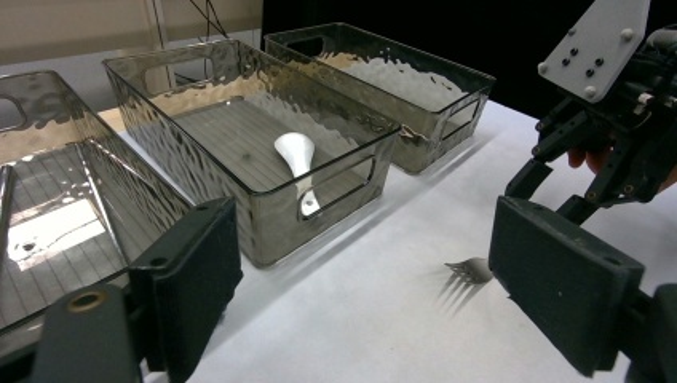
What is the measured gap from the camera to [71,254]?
24.8 centimetres

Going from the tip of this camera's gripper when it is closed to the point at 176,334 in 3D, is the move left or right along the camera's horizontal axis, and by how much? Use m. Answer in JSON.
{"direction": "left", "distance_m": 0.041}

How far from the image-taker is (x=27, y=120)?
31.6 centimetres

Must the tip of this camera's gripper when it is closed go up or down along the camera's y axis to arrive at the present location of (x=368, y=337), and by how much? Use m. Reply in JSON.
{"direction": "down", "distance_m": 0.089}

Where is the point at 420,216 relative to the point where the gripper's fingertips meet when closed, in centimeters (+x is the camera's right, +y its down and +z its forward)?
(6.8, 1.6, 21.3)

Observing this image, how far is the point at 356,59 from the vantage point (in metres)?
0.54

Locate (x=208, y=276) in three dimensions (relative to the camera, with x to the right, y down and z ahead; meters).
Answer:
(-0.030, 0.019, 0.079)

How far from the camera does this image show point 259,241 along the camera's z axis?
241 millimetres

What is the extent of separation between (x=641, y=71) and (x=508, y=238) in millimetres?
202

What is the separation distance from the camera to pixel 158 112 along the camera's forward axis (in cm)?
27.7

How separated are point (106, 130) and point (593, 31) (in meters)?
0.34

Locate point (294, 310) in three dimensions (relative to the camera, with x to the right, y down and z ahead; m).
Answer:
(-0.030, 0.082, 0.239)

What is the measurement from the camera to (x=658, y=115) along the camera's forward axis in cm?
21.7

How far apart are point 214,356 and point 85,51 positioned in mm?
1266

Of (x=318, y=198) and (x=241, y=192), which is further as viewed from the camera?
(x=318, y=198)

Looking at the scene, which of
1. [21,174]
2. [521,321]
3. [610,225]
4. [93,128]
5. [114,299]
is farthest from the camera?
[610,225]

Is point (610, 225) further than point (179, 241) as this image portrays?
Yes

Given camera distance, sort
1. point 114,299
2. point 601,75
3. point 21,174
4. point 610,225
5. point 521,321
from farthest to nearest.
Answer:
1. point 610,225
2. point 21,174
3. point 521,321
4. point 601,75
5. point 114,299

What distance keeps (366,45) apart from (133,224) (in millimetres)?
406

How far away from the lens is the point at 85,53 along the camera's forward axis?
1091 millimetres

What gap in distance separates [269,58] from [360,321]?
11.88 inches

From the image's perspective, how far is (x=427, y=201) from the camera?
1.128 feet

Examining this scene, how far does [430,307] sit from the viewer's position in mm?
252

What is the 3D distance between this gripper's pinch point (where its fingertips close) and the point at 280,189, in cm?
11.6

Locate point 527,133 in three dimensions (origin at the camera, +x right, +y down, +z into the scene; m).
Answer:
(0.265, -0.082, 0.482)

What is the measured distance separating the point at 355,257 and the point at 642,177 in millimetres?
200
